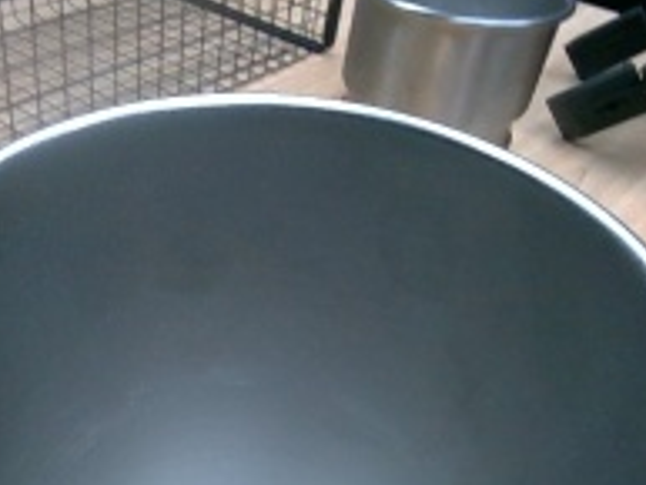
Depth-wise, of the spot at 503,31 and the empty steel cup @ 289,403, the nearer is the empty steel cup @ 289,403.
